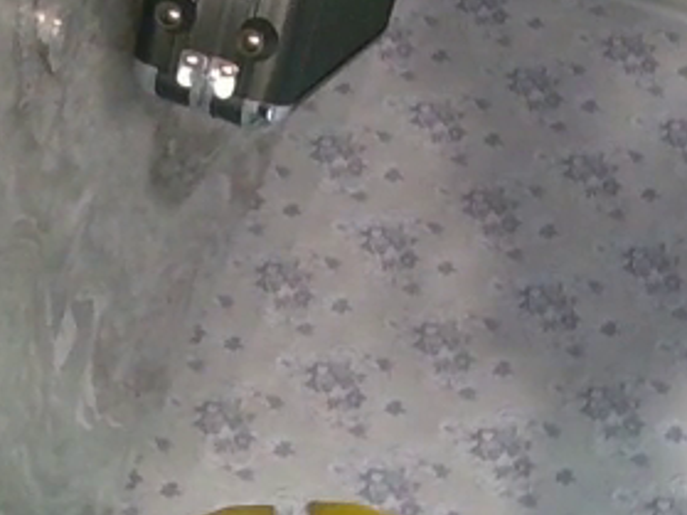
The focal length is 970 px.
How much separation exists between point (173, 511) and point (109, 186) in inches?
14.50

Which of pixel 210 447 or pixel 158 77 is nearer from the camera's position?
pixel 158 77

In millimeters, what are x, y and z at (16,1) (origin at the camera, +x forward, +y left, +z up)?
(271, 95, 74)

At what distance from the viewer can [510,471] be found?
71.3 cm

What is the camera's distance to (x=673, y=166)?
31.00 inches

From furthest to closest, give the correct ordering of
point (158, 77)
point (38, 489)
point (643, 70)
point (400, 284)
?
1. point (643, 70)
2. point (400, 284)
3. point (38, 489)
4. point (158, 77)

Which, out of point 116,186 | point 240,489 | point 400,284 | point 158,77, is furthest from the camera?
point 400,284

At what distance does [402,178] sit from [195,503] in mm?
296

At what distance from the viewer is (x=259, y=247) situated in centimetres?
76.2

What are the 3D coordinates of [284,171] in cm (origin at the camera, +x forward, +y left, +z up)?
(78.1, 4.9, 7.0)

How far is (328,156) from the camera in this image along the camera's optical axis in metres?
0.787

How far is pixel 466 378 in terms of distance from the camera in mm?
733

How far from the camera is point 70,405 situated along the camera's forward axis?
454mm

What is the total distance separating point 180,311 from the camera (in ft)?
1.953

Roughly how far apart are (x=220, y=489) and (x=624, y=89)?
45.4 cm

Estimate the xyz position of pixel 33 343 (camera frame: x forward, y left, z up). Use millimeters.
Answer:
(380, 124, -34)

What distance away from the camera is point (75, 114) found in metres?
0.339

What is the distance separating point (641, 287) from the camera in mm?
757

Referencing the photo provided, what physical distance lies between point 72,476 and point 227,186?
0.642ft

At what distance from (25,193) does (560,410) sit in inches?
19.72

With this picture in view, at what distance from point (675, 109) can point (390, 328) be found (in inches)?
11.80

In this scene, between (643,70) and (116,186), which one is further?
(643,70)
